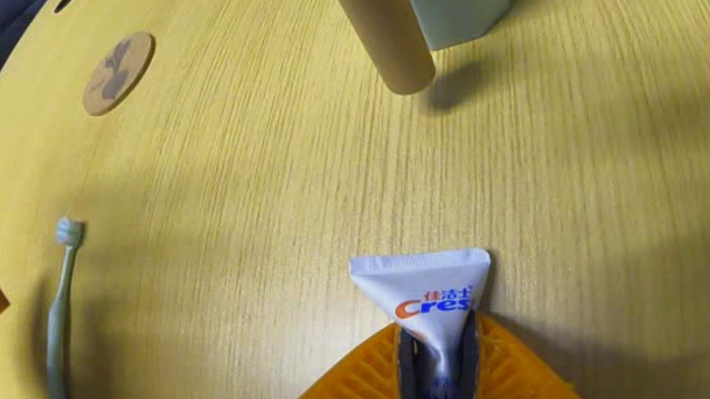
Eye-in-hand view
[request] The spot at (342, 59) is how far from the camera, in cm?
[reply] Maybe 21.8 cm.
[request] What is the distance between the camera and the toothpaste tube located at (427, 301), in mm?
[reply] The toothpaste tube located at (427, 301) sits about 135 mm away.
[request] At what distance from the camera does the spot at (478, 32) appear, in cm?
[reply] The camera is 18.7 cm from the spot at (478, 32).
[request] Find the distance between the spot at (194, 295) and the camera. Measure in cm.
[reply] It's about 20.2 cm away.
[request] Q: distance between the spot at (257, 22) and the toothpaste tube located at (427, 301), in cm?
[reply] Around 22.3 cm.
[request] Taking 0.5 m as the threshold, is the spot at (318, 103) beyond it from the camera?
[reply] No
